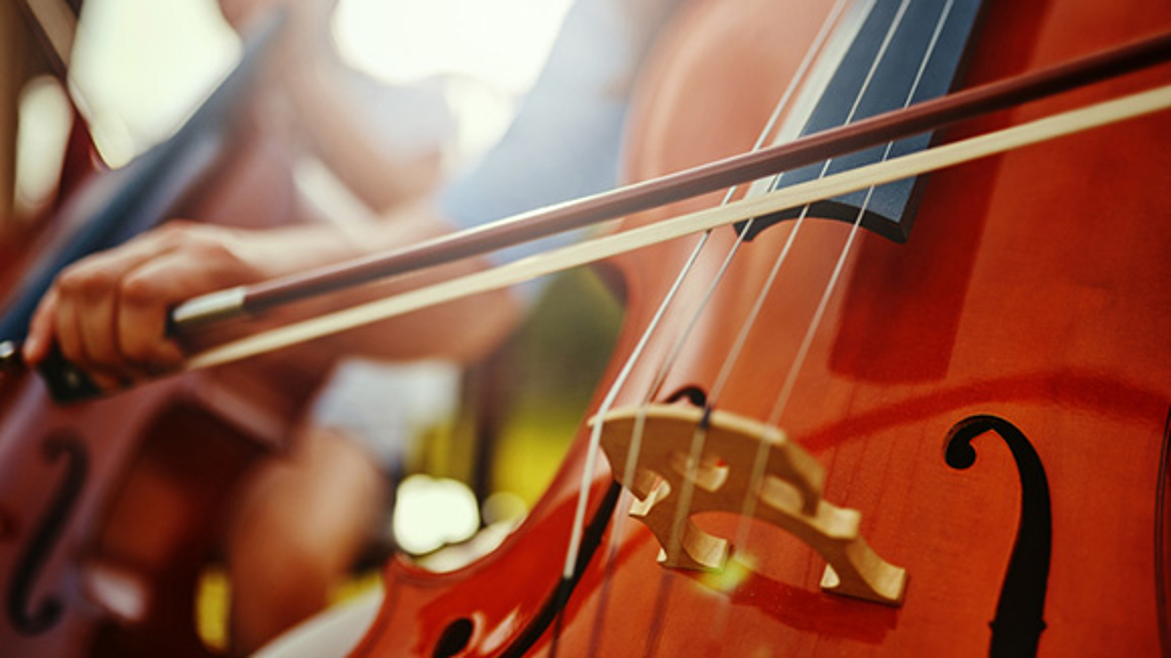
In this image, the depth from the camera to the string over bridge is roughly 27.3 cm.
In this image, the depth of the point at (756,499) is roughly 26.8 cm.
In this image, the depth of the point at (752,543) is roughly 30.4 cm.
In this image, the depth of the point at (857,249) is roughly 37.2 cm.
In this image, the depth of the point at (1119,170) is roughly 37.6 cm.
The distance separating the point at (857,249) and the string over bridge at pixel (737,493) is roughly 13.7 cm.
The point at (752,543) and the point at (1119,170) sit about 20.9 cm from each other.
